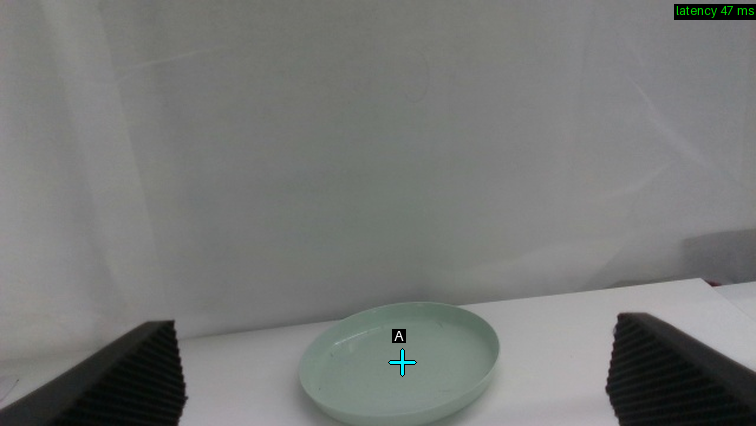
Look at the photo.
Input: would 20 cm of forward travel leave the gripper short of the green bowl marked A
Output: yes
